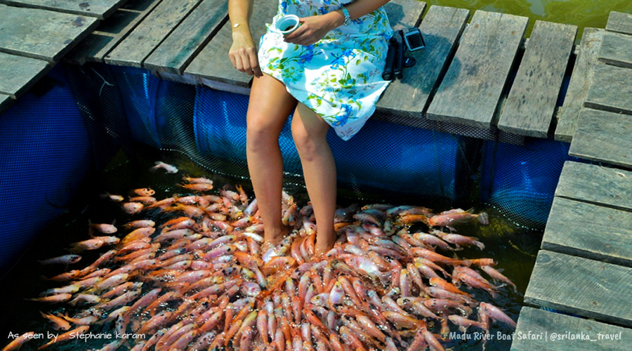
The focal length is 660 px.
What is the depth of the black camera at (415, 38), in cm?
392.4
